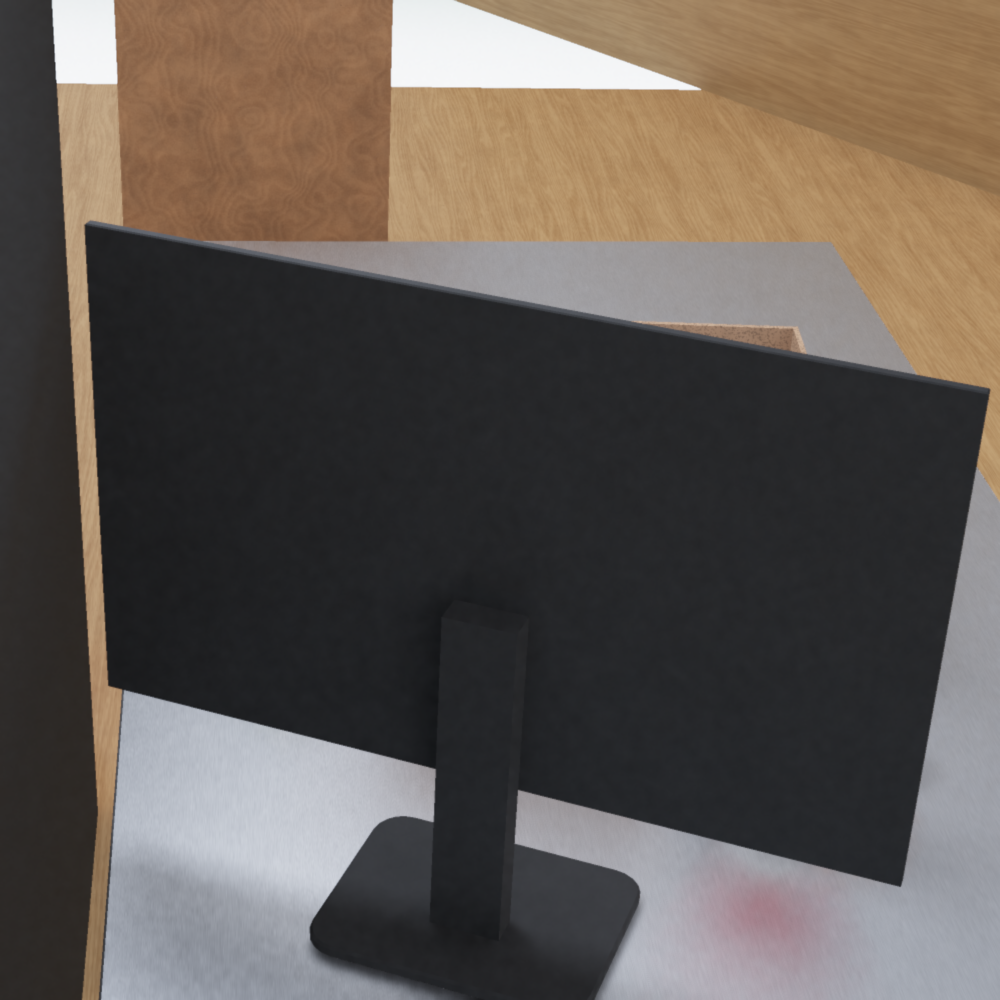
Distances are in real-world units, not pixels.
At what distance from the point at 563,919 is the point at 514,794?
0.431ft

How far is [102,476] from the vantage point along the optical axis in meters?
1.528

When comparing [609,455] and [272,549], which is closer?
[609,455]

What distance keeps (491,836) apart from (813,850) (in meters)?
0.231

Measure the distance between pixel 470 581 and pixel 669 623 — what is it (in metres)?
0.143

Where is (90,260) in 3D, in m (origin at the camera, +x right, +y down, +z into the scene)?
(-0.281, -0.164, 1.446)

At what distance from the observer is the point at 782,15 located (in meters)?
6.047

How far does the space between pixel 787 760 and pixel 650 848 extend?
0.912ft

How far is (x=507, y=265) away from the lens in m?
2.715

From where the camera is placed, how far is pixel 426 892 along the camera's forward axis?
160.9 cm

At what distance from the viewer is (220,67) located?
3111 mm

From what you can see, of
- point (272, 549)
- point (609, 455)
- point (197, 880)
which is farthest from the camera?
point (197, 880)

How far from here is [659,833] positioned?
5.584 feet

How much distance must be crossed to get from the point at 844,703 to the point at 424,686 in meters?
0.305

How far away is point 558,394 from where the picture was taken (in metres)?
1.369

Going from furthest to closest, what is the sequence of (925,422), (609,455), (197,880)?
(197,880) → (609,455) → (925,422)

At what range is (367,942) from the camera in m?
1.556

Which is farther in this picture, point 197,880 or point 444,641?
point 197,880

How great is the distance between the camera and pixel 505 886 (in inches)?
61.01

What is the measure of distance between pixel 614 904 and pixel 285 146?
1831mm

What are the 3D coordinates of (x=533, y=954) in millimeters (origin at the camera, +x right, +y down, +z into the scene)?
(25, 335, 1553)

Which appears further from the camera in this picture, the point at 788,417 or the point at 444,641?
the point at 444,641

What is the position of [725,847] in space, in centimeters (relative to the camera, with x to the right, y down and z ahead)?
(18.1, 27.8, 169.0)
